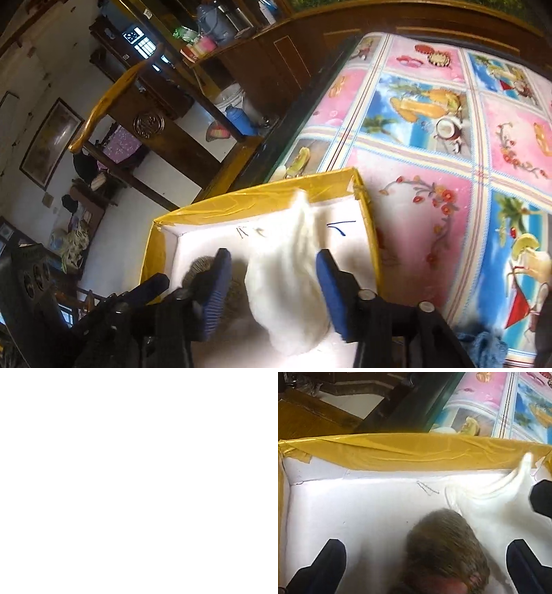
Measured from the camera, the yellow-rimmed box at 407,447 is 6.8 inches away.
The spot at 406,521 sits 6.9 inches from the camera.
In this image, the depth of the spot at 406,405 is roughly 10.7 inches.
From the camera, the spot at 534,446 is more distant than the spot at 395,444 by 1.1 inches.
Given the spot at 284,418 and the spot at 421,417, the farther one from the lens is the spot at 284,418.
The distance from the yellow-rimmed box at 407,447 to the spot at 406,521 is 2.1 inches.
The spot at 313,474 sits 6.7 inches from the camera.
